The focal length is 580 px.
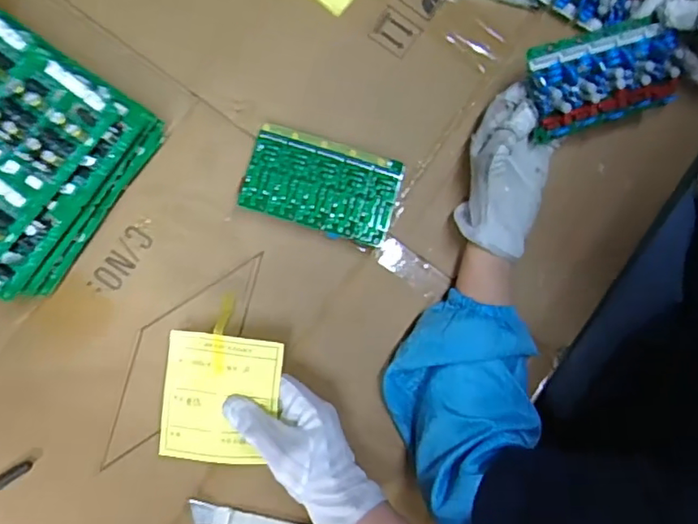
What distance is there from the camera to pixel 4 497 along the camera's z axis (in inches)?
19.21

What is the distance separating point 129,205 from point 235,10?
0.664ft

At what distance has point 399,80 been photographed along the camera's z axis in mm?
540

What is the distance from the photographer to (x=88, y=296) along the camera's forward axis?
0.510 m

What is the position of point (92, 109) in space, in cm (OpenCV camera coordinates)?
(-18.5, -11.0, 41.9)

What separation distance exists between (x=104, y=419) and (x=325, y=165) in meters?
0.293

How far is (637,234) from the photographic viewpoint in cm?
52.8

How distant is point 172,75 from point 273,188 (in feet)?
0.489

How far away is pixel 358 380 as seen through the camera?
52.3 cm

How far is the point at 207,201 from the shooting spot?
0.522 m

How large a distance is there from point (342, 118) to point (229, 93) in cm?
10.6

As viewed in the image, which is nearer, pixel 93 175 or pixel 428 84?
pixel 93 175

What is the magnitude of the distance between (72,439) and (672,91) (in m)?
0.590

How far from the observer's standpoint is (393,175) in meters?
0.502

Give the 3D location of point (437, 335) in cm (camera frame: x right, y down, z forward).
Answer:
(7.2, 5.9, 46.9)

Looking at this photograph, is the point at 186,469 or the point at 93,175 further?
the point at 186,469

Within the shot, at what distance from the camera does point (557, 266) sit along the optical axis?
1.717 feet

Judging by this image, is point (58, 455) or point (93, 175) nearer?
point (93, 175)

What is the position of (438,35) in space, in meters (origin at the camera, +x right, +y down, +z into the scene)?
(0.083, -0.209, 0.535)

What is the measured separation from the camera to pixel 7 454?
0.491 meters

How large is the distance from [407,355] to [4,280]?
1.033 ft
